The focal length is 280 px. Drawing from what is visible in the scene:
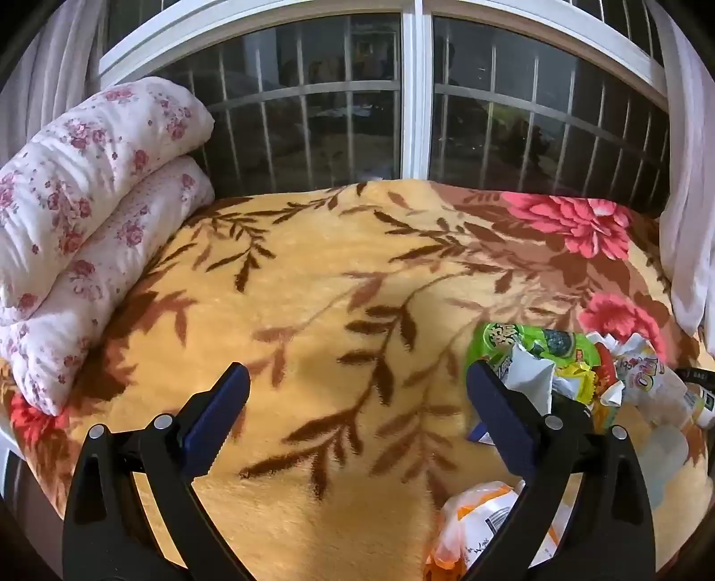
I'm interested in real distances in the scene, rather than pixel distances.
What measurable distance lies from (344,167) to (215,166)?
38.5 centimetres

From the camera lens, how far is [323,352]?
10.10 inches

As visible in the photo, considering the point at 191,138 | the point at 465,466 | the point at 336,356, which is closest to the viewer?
the point at 465,466

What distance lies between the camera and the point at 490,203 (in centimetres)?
49.1

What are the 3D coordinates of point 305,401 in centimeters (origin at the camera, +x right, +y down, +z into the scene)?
(-4.8, 9.7, 22.5)

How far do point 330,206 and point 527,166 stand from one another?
1.679 ft

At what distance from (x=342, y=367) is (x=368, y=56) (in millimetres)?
618

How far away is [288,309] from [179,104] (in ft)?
1.470

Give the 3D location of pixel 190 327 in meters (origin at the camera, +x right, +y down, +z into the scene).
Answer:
(-0.198, 0.043, 0.276)

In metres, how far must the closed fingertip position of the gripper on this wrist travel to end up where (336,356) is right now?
0.129

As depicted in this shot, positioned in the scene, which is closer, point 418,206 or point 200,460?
point 200,460

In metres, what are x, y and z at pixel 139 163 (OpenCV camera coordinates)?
(-0.343, -0.199, 0.291)

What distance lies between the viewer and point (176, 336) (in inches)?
10.63

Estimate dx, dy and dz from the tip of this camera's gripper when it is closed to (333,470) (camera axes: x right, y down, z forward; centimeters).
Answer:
(-2.0, 10.4, 4.8)

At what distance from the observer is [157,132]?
0.307m

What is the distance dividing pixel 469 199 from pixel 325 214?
286 millimetres

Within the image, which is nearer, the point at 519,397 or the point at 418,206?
the point at 519,397

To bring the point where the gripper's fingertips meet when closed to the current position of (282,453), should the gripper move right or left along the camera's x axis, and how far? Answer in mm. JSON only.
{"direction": "left", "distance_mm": 62}

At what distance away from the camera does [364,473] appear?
0.178 meters

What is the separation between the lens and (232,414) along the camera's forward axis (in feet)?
0.293

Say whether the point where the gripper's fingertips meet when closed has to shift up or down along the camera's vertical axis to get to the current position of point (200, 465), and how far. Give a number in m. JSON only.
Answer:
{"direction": "down", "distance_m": 0.019}

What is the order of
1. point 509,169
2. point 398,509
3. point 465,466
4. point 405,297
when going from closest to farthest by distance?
point 398,509 < point 465,466 < point 405,297 < point 509,169

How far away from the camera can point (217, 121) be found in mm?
567

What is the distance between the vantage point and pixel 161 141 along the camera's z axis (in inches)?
12.78

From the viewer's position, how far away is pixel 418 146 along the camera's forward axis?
0.461 metres

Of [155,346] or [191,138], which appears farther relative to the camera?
[191,138]

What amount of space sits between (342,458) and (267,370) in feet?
0.356
